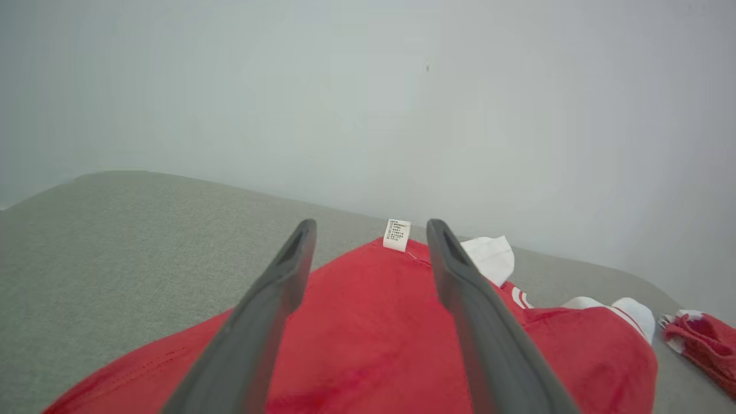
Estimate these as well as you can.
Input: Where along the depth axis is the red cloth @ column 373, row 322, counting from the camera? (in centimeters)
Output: 24.9 centimeters
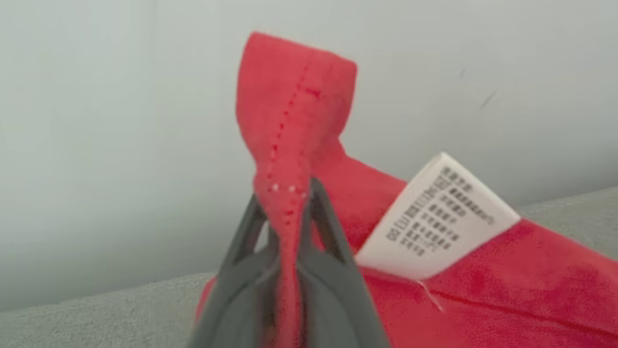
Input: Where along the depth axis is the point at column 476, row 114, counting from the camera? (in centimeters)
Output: 42.8 centimeters
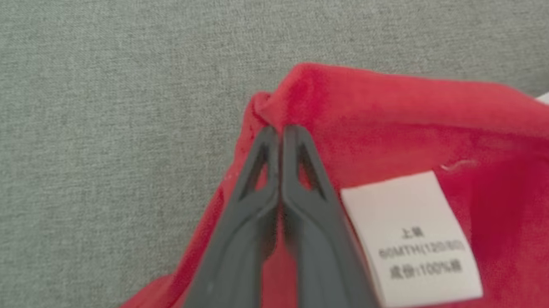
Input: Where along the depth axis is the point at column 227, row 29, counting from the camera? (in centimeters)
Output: 17.2 centimeters
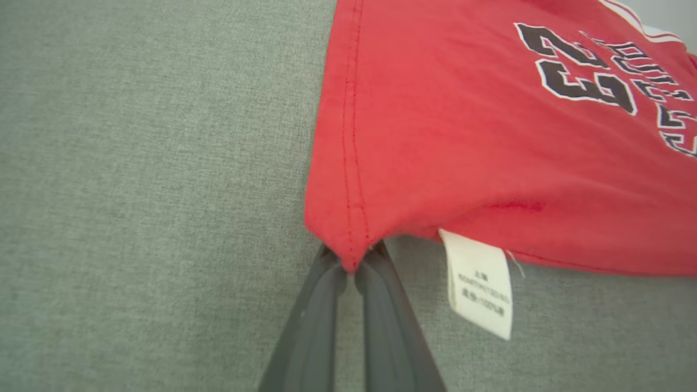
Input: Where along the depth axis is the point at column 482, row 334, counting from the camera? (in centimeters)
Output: 11.3 centimeters
